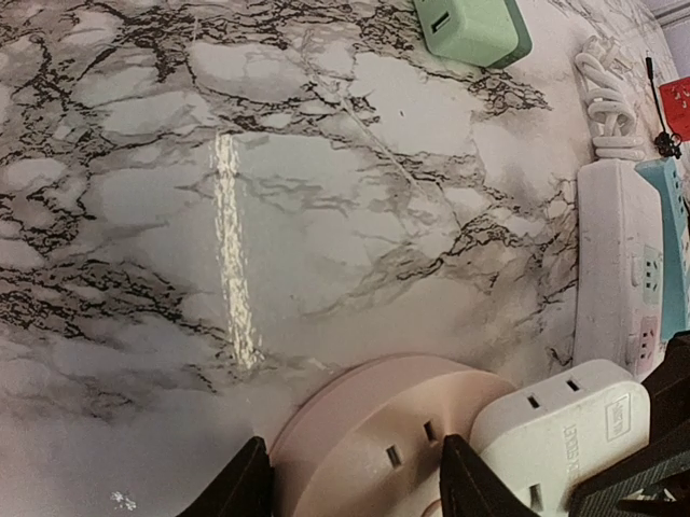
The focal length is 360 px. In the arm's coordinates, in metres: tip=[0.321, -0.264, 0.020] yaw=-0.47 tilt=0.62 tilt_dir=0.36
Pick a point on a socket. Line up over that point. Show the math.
Socket: pixel (358, 452)
Where the gripper would land: (355, 454)
Gap right in the picture: about -0.004 m
Gap up in the picture: about 0.005 m
Picture right, in the arm's axes = (cos(yaw), sin(yaw)) = (cos(-0.47), sin(-0.47)) = (0.892, -0.453)
Picture up, in the arm's axes = (-sin(yaw), cos(yaw)) = (0.453, 0.892)
Move = gap right * picture right + gap up * picture up = -0.004 * (0.892, -0.453) + 0.005 * (0.453, 0.892) = (-0.001, 0.006) m
Goal = tip + move = (0.321, -0.264) + (-0.001, 0.006) = (0.320, -0.258) m
Length of the move = sqrt((-0.001)^2 + 0.006^2) = 0.006 m
Lined up before moving (within 0.02 m)? 0.006 < 0.02, so yes
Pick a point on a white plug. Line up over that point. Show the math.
White plug: pixel (562, 430)
Where the gripper would land: (355, 454)
Gap right in the picture: about 0.043 m
Gap up in the picture: about 0.007 m
Picture right, in the arm's axes = (cos(yaw), sin(yaw)) = (cos(-0.47), sin(-0.47)) = (0.892, -0.453)
Picture up, in the arm's axes = (-sin(yaw), cos(yaw)) = (0.453, 0.892)
Move = gap right * picture right + gap up * picture up = 0.043 * (0.892, -0.453) + 0.007 * (0.453, 0.892) = (0.042, -0.013) m
Goal = tip + move = (0.321, -0.264) + (0.042, -0.013) = (0.363, -0.277) m
Length of the move = sqrt(0.042^2 + (-0.013)^2) = 0.044 m
Lined up before moving (within 0.02 m)? 0.044 >= 0.02, so no
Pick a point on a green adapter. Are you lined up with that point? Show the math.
Green adapter: pixel (482, 32)
Where the gripper would land: (355, 454)
Gap right in the picture: about 0.057 m
Gap up in the picture: about 0.143 m
Picture right, in the arm's axes = (cos(yaw), sin(yaw)) = (cos(-0.47), sin(-0.47)) = (0.892, -0.453)
Picture up, in the arm's axes = (-sin(yaw), cos(yaw)) = (0.453, 0.892)
Move = gap right * picture right + gap up * picture up = 0.057 * (0.892, -0.453) + 0.143 * (0.453, 0.892) = (0.116, 0.102) m
Goal = tip + move = (0.321, -0.264) + (0.116, 0.102) = (0.437, -0.162) m
Length of the move = sqrt(0.116^2 + 0.102^2) = 0.154 m
Lined up (within 0.02 m)? 0.154 >= 0.02, so no
